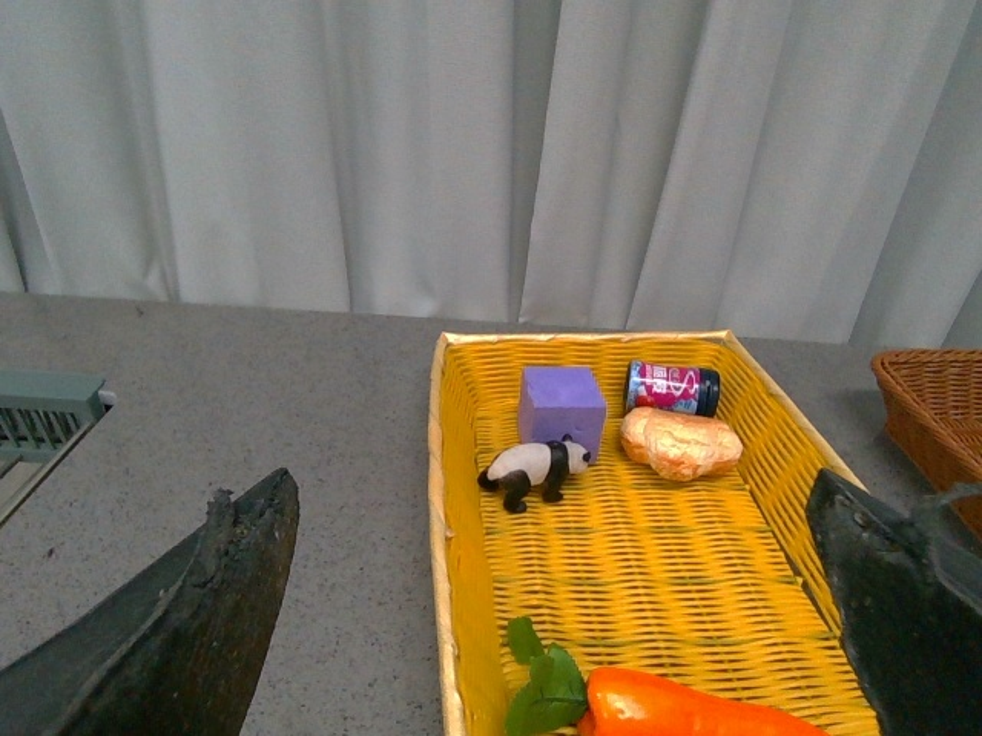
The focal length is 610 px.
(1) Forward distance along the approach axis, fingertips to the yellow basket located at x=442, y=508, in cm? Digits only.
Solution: 20.8
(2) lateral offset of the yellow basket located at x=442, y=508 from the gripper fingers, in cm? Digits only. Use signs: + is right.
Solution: -3.9
